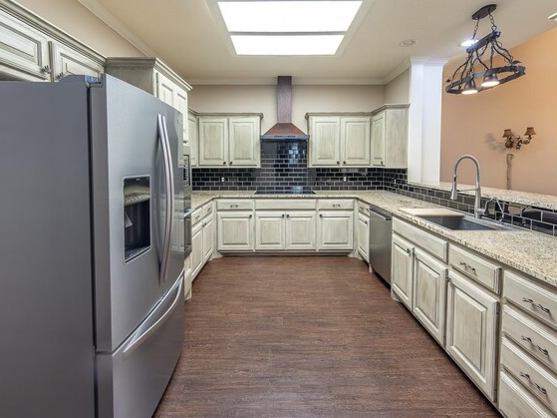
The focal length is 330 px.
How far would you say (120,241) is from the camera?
1259 millimetres

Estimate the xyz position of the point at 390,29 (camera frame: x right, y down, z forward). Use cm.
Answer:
(110, -178, 328)

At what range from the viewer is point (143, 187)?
1441 millimetres

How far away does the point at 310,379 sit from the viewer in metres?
2.02

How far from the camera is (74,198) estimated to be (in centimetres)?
118

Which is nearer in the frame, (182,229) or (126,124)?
(126,124)

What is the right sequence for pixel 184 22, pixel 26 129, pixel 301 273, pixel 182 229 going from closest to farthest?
pixel 26 129, pixel 182 229, pixel 184 22, pixel 301 273

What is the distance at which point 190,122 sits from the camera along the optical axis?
14.9 ft

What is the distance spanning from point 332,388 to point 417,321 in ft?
3.94

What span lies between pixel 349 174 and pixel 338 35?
235 centimetres

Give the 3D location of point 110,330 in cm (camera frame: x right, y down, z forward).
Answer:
(-64, 46, 123)

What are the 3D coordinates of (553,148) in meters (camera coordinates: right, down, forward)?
(4.54, -1.01, 5.63)

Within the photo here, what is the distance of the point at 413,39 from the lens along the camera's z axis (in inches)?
140

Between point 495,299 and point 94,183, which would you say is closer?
point 94,183

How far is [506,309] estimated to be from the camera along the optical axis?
1633 millimetres

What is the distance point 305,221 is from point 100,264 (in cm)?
357

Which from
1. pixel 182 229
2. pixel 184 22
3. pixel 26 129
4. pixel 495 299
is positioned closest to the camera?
pixel 26 129

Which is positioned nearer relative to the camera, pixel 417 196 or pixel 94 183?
pixel 94 183

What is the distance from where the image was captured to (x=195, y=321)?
2.73 meters

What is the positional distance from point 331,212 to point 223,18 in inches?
108

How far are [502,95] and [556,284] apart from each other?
5.98 m

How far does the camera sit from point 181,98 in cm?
334

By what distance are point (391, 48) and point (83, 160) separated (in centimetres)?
372
